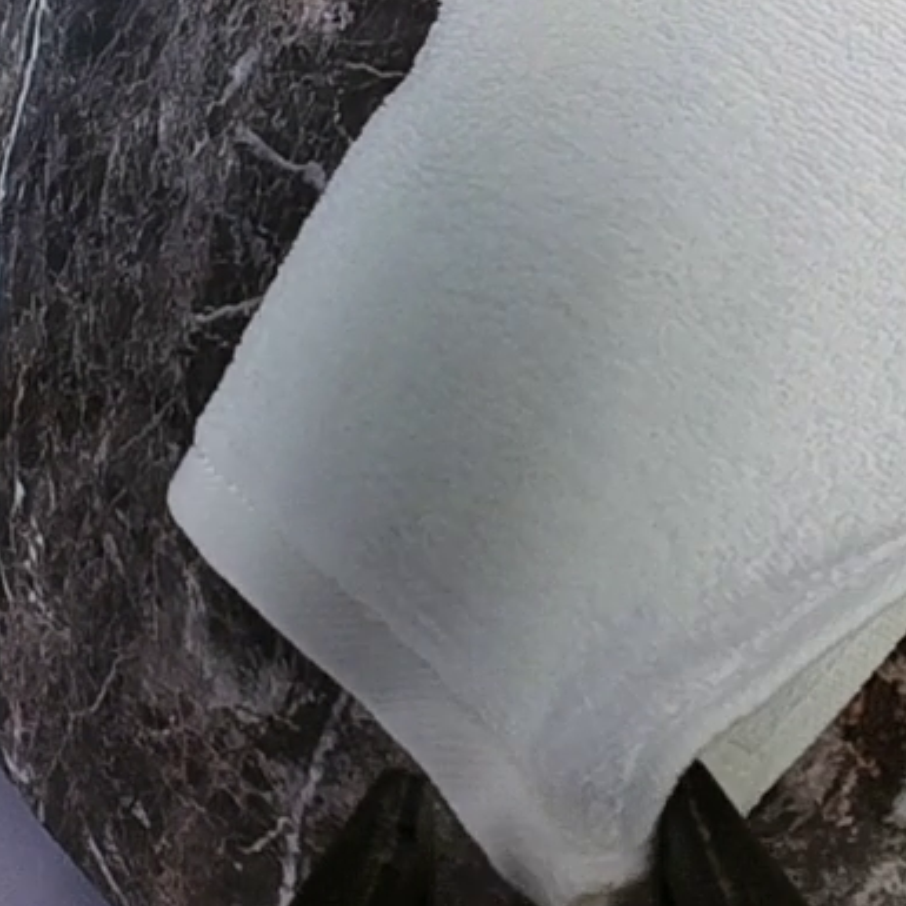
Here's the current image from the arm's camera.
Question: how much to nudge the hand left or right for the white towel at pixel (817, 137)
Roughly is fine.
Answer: Right by 4 cm

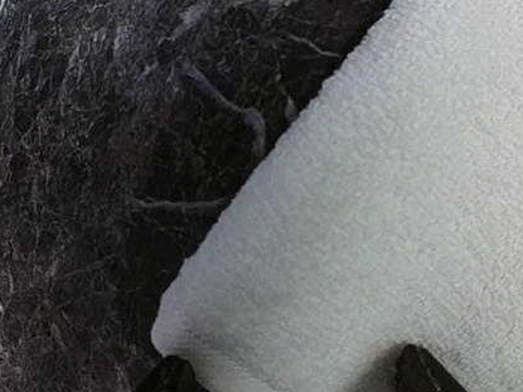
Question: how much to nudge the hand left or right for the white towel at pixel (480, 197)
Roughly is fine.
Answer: Right by 4 cm

